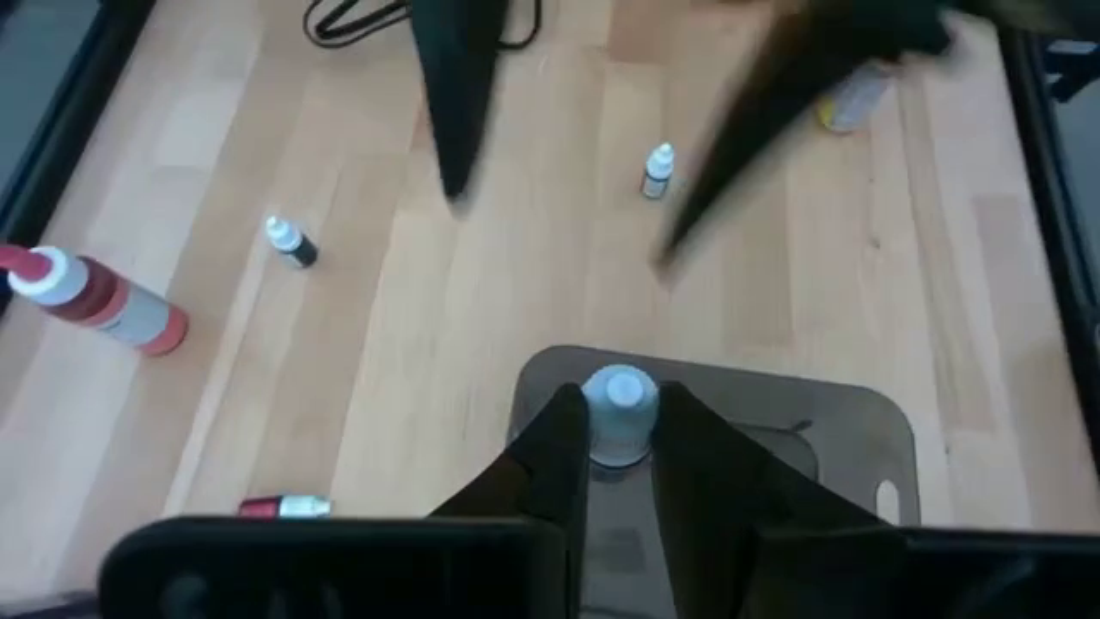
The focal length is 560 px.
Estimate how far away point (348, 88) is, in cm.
44.0
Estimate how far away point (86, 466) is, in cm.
33.3
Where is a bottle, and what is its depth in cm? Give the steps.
Pixel: (78, 291)
Edges: (79, 324), (103, 265)
Size in pixels = √((103 − 79)² + (324 − 265)²) = 64 px
Physical size ≈ 3.4 cm
Distance = focal length × physical size / size in pixels = 560 × 3.4 / 64 = 29.8 cm
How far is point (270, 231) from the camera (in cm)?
34.7
